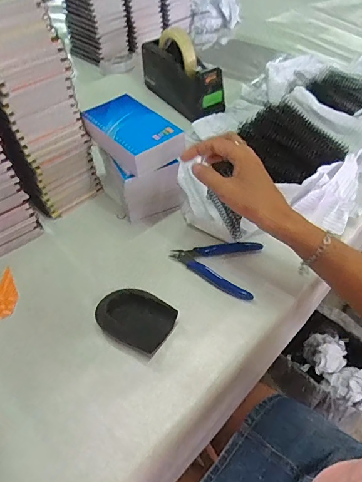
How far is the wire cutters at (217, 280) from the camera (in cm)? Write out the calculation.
Edge pixels: (171, 251), (252, 299)
True span: about 13.1 cm
Apparent span = sqrt((252 - 171)^2 + (299 - 251)^2) = 94 px
Focal length: about 360 px
Distance from the camera = focal length * true span / apparent span = 360 * 13.1 / 94 = 50.2 cm
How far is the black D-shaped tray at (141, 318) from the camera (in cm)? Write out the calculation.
Edge pixels: (103, 298), (167, 337)
True span: about 9.0 cm
Apparent span = sqrt((167 - 103)^2 + (337 - 298)^2) = 75 px
Distance from the camera = focal length * true span / apparent span = 360 * 9.0 / 75 = 43.2 cm
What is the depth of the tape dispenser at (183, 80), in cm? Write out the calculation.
Edge pixels: (149, 41), (217, 113)
True span: about 19.8 cm
Apparent span = sqrt((217 - 149)^2 + (113 - 41)^2) = 99 px
Distance from the camera = focal length * true span / apparent span = 360 * 19.8 / 99 = 72.0 cm
